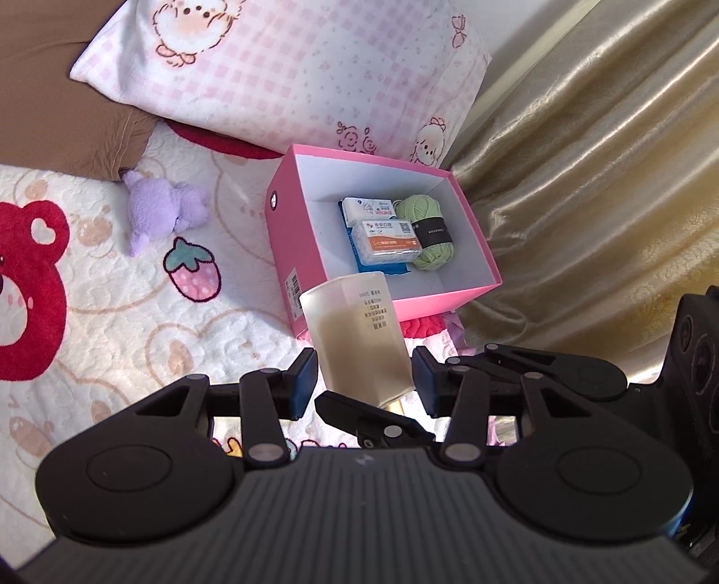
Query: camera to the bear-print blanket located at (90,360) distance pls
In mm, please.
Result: 238 mm
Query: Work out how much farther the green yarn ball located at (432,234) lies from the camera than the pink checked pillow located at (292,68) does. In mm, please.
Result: 101 mm
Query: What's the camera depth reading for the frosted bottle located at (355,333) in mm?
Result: 142 mm
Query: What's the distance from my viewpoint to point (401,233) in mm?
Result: 459 mm
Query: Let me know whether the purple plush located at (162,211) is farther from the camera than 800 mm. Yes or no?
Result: no
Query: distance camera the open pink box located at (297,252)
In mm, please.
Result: 344 mm
